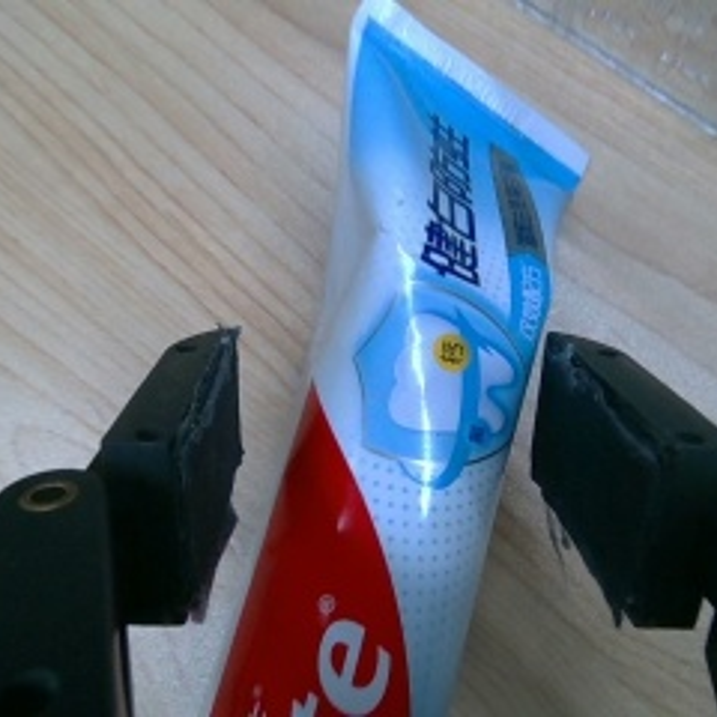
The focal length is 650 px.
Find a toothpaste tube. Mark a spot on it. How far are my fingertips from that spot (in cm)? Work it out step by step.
Where the fingertips would meet: at (388, 396), depth ≈ 11.2 cm
Toothpaste tube: at (407, 449), depth ≈ 8.9 cm
Forward = object depth - fingertip depth = 8.9 - 11.2 = -2.3 cm
Right of the fingertips ≈ 0.1 cm
Down from the fingertips ≈ 0.6 cm
Total distance = sqrt(forward^2 + right^2 + down^2) = sqrt((-2.3)^2 + 0.1^2 + 0.6^2) = 2.4 cm
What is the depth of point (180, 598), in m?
0.075
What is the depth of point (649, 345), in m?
0.129
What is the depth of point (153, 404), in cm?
7.9
